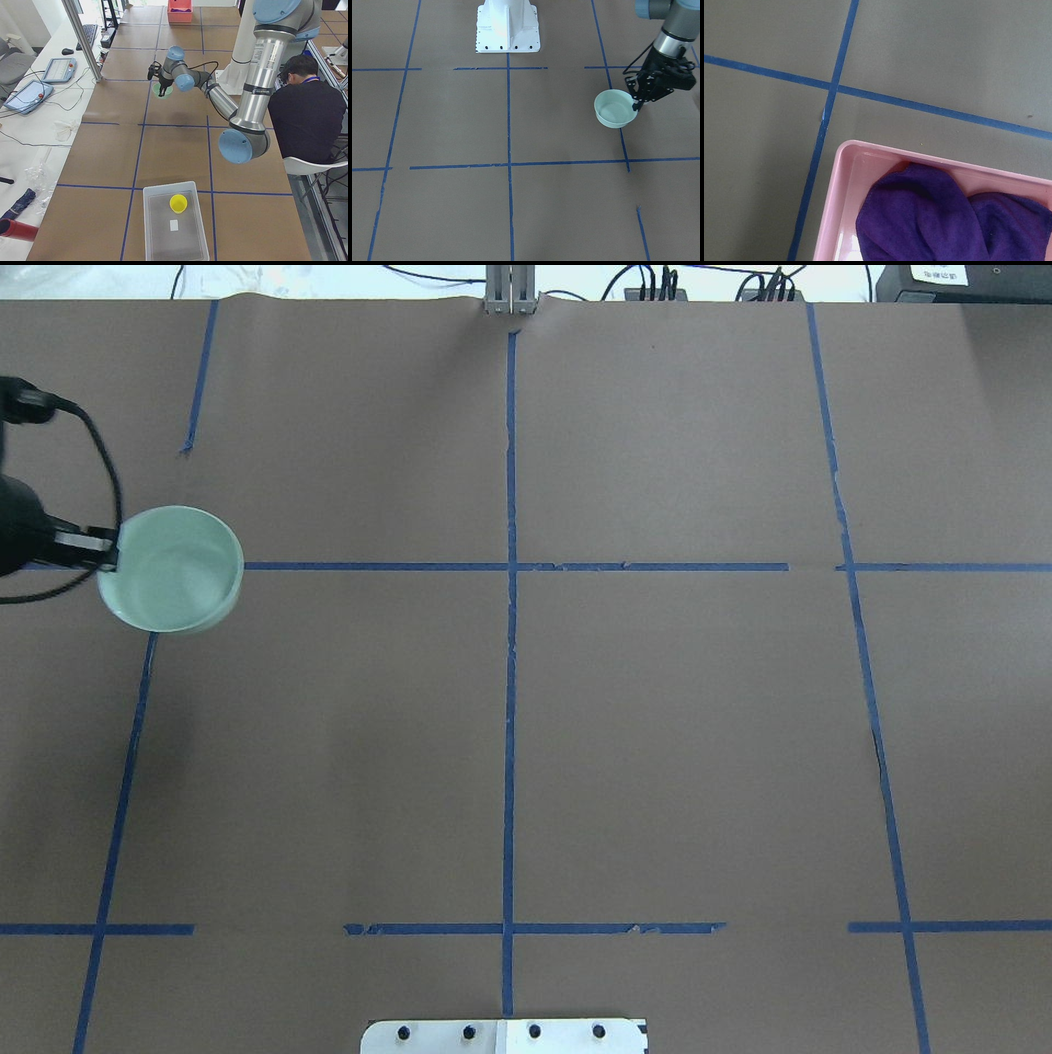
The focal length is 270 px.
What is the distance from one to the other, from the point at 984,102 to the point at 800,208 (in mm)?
276

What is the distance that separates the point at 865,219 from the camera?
0.322 m

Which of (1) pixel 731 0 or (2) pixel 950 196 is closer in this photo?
(2) pixel 950 196

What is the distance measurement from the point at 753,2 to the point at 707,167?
0.226m

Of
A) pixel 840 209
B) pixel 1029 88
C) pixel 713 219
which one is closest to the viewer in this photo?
pixel 840 209

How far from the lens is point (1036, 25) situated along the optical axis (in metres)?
0.366

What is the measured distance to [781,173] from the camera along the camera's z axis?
340mm

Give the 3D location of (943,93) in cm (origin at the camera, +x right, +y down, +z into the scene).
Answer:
(8.7, -5.0, 35.4)

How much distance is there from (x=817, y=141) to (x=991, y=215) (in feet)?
0.783

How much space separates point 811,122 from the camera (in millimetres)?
347

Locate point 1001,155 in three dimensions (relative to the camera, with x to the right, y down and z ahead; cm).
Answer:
(16.4, 3.3, 34.9)

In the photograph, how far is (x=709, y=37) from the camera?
0.353m

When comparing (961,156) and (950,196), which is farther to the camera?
(961,156)

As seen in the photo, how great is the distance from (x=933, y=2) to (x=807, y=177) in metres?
0.290

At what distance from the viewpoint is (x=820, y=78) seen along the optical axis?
1.155 ft

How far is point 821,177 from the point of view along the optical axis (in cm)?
34.1

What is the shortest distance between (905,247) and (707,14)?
394 mm

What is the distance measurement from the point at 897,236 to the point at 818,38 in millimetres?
272

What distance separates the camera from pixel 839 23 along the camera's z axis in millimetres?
359

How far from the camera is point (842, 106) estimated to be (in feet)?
1.146

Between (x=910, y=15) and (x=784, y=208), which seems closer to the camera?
(x=784, y=208)

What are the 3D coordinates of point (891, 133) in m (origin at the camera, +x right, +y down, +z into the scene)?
(0.018, 0.004, 0.348)

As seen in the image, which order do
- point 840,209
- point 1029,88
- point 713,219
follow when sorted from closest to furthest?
1. point 840,209
2. point 713,219
3. point 1029,88
